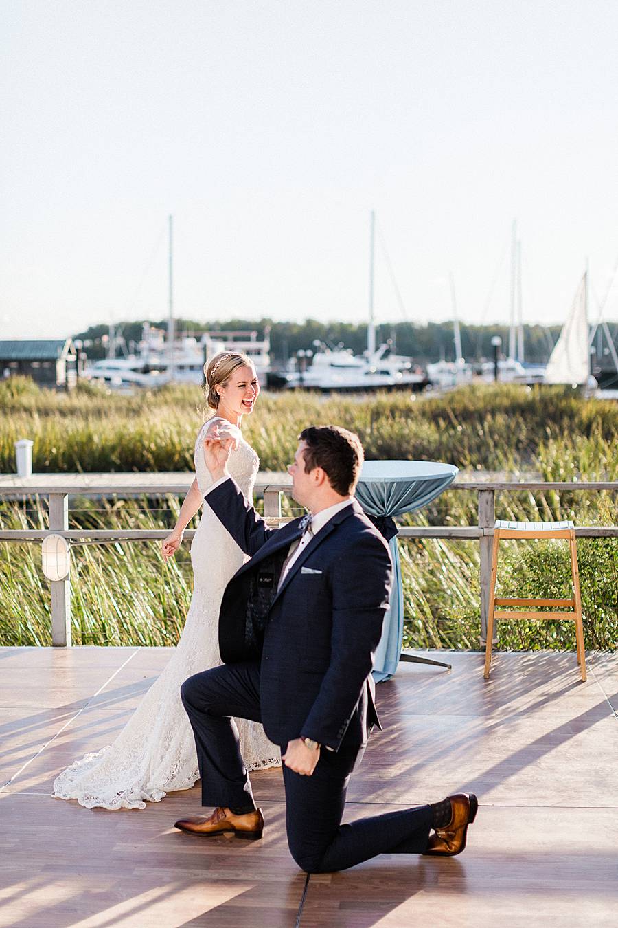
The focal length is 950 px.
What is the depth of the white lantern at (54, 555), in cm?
497.7
